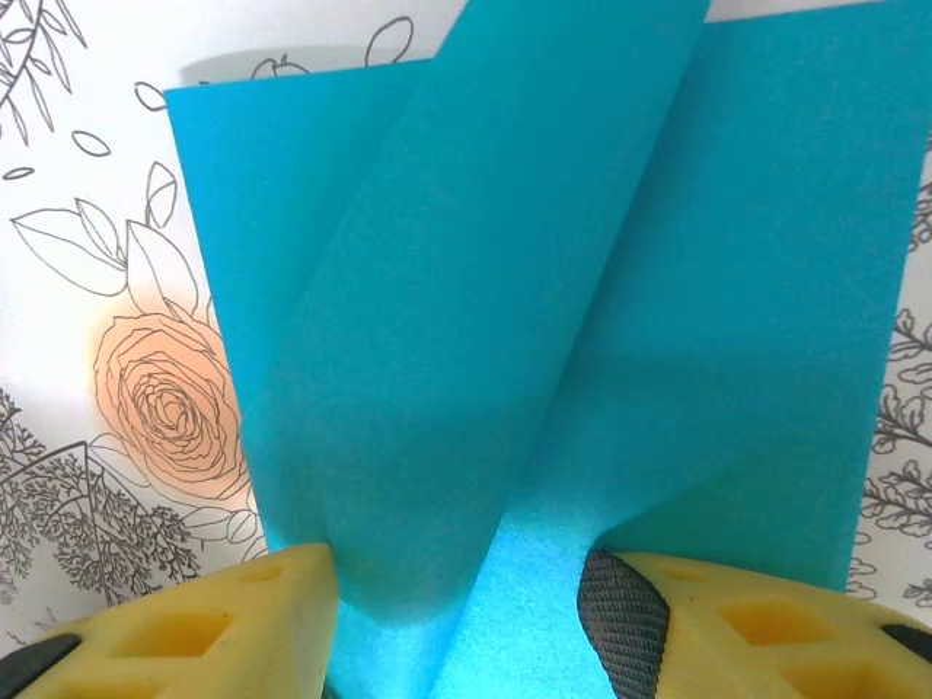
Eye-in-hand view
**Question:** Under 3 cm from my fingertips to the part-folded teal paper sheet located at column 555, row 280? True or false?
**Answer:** False.

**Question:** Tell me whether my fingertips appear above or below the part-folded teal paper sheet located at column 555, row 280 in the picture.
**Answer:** Below.

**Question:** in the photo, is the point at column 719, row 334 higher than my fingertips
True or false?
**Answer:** True.

